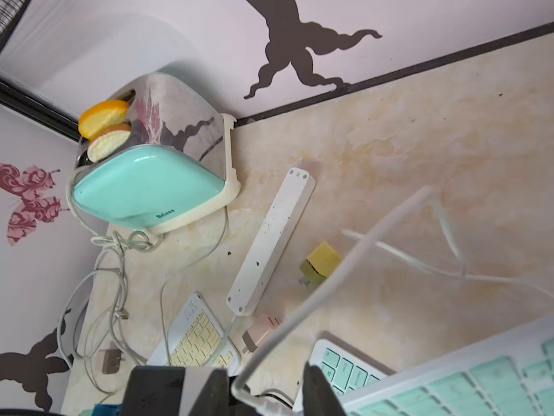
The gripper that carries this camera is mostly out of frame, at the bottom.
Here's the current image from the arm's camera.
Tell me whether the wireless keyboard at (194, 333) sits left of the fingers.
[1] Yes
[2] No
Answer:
1
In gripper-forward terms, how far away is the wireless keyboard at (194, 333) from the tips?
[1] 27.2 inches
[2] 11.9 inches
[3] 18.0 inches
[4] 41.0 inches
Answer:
2
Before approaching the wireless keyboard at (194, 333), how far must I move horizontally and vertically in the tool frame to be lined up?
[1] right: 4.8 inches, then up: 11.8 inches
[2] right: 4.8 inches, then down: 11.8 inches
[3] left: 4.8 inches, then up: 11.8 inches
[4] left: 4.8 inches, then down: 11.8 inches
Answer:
4
